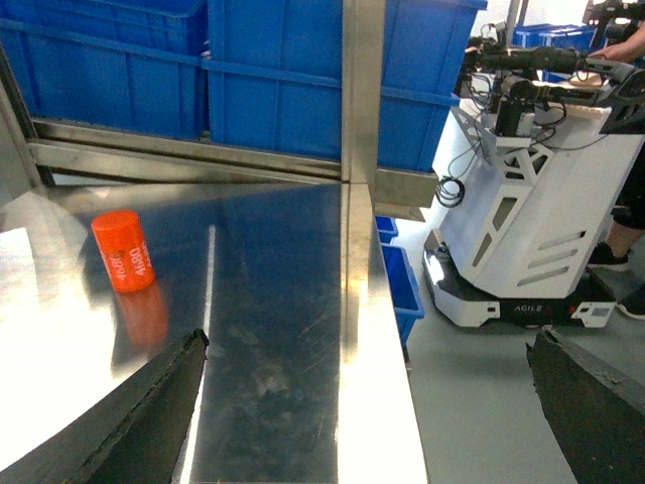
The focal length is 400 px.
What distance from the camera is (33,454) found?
0.199ft

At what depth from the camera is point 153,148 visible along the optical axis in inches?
30.06

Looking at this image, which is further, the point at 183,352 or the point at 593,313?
the point at 593,313

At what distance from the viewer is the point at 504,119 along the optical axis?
1110mm

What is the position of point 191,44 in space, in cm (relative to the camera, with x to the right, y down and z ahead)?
(-26.2, -39.4, 76.8)

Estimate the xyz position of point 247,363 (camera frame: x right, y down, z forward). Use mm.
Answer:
(-74, 103, 366)

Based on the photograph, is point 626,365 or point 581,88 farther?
point 626,365

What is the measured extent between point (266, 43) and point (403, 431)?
0.666 m

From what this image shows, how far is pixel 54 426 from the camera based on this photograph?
308 millimetres

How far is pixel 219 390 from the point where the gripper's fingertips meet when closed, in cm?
27.5

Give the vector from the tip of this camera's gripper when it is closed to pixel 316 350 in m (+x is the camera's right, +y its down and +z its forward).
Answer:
(-0.020, 0.072, 0.280)

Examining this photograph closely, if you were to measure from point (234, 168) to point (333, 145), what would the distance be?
0.649 ft

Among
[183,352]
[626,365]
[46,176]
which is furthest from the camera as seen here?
[626,365]

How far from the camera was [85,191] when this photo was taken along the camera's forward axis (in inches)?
28.05

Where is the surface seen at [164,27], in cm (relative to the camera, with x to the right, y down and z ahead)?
(-30.3, -41.2, 74.2)

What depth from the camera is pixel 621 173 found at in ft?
4.219

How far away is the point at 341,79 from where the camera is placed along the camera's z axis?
28.62 inches

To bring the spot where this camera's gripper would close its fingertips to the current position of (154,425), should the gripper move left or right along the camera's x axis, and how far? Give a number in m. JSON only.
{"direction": "left", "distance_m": 0.042}

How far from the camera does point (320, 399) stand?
0.332 m

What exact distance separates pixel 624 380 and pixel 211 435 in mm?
287

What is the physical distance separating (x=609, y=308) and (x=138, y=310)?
1.643 meters

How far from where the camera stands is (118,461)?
0.065 meters

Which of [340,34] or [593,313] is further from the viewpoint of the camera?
[593,313]

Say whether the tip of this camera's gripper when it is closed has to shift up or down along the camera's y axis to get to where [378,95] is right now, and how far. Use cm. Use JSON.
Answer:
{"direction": "up", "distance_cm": 28.0}

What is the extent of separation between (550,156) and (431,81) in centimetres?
78.0

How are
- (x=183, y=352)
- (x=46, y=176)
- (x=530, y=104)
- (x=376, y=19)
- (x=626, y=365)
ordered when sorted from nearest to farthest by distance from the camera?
(x=183, y=352) → (x=376, y=19) → (x=46, y=176) → (x=530, y=104) → (x=626, y=365)

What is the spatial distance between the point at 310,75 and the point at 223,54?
161 mm
